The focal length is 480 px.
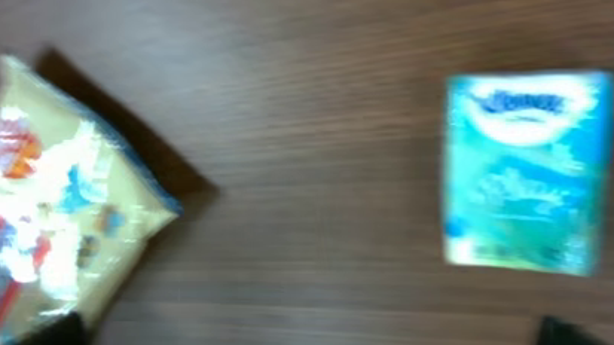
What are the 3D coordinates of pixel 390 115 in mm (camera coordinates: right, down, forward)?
(36, -25, 211)

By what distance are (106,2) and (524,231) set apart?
226 mm

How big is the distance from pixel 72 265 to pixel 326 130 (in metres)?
0.156

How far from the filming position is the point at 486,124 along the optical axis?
0.561ft

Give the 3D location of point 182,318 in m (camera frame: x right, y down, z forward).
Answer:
(-0.071, 0.083, 0.277)

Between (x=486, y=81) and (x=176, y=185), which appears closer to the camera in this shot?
(x=486, y=81)

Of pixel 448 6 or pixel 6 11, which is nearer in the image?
pixel 448 6

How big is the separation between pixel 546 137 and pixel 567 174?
14 mm

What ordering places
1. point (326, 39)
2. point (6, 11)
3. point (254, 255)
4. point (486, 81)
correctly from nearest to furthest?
1. point (486, 81)
2. point (326, 39)
3. point (254, 255)
4. point (6, 11)

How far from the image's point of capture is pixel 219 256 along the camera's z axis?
0.258 meters

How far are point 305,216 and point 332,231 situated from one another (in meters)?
0.015

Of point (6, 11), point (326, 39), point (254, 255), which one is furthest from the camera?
point (6, 11)

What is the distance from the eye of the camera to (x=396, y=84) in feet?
0.679

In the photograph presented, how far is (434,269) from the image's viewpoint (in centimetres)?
21.9

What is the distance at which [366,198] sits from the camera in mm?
223

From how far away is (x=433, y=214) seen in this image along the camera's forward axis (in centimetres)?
21.4

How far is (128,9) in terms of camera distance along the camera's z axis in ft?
0.804

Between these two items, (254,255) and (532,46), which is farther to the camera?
(254,255)

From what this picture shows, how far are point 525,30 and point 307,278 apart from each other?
0.150 meters

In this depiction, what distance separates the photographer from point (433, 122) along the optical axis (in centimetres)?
20.5

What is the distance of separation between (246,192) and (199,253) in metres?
0.047

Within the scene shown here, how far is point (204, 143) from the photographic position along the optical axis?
246 millimetres

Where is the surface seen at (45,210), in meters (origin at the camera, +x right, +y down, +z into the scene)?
(-0.142, 0.021, 0.263)
